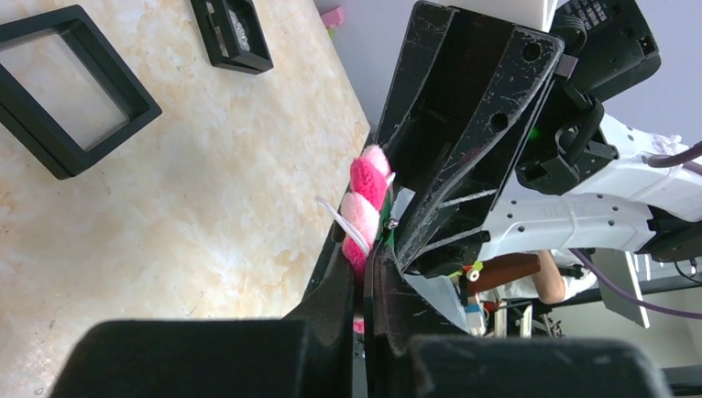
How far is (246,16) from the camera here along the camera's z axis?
38.4 cm

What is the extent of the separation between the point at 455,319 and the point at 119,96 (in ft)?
2.622

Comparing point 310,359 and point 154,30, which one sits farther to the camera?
point 154,30

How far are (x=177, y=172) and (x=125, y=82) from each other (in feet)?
0.217

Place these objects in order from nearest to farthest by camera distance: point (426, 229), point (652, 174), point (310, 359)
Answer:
point (310, 359) < point (426, 229) < point (652, 174)

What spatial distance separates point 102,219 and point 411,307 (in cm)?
20.2

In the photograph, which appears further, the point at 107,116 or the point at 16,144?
the point at 107,116

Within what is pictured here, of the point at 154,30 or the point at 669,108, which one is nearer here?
the point at 154,30

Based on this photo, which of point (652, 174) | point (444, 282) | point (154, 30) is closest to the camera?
point (154, 30)

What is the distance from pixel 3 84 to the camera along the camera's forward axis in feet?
0.591

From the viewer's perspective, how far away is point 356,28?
666 mm

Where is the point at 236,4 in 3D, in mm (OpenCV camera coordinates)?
(-104, -178, 367)

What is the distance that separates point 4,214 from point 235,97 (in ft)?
0.691

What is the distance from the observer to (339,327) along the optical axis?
7.8cm

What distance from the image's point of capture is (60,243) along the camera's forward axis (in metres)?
0.202

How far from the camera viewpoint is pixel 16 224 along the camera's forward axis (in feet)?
0.615

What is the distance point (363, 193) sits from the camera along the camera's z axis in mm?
132

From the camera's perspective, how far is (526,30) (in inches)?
6.73

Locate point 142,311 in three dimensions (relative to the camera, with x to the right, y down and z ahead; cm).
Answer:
(-12.0, 6.5, 23.1)

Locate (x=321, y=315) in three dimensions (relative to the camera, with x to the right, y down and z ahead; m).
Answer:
(-0.006, 0.025, 0.086)

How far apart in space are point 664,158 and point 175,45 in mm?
420

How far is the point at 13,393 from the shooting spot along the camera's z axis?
0.562 feet

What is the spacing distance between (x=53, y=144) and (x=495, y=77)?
0.210m
